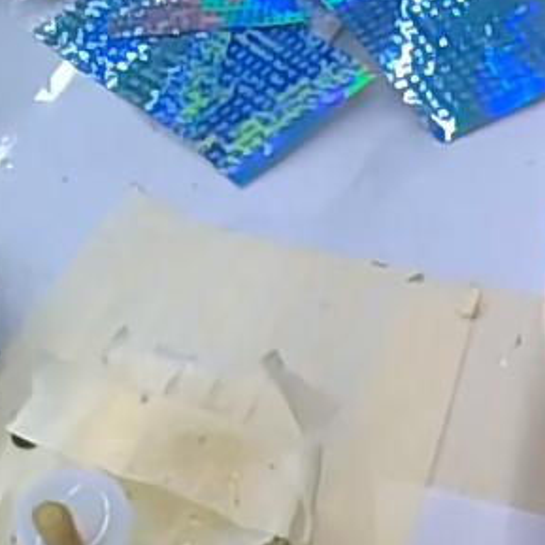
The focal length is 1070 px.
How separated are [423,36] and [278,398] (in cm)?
13.5

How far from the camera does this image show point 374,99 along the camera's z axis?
262 millimetres

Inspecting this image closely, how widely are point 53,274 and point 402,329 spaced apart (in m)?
0.076

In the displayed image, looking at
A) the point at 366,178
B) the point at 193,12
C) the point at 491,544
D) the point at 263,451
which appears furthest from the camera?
the point at 193,12

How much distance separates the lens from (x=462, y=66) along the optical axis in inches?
10.46

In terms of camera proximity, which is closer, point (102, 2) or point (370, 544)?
point (370, 544)

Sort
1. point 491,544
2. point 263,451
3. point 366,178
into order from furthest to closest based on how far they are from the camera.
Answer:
point 366,178 > point 491,544 > point 263,451

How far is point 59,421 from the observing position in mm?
166

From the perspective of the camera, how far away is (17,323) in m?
0.222

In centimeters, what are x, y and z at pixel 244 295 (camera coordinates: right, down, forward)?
(-0.6, 0.5, 22.7)

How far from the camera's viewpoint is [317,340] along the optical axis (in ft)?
0.714

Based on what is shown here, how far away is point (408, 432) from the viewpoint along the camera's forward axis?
0.200 meters

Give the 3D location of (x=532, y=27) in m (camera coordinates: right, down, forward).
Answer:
(0.066, -0.062, 0.270)

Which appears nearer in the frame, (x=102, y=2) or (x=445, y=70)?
(x=445, y=70)

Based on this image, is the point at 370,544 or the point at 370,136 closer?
the point at 370,544

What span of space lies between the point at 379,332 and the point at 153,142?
8.1 cm

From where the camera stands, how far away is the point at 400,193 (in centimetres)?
24.8

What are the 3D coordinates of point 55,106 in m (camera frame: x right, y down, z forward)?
(-0.057, -0.044, 0.276)

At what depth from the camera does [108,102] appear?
0.275 meters

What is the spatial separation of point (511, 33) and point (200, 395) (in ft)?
0.486

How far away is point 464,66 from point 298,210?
0.059 meters

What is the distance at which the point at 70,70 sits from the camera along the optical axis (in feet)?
0.936

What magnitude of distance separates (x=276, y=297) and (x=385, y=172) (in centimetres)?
4.7
